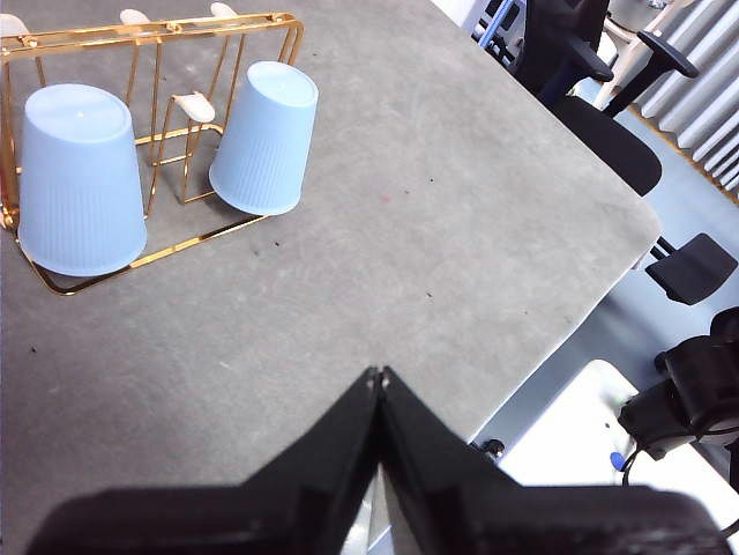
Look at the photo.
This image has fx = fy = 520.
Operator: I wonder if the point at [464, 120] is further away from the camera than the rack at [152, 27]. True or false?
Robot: True
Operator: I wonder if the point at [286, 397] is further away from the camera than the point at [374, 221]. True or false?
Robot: False
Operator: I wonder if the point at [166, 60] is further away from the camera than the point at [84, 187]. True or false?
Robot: True
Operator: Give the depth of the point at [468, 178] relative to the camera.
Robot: ~27.7 in
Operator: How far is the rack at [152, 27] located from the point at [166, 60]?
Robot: ~11.0 in
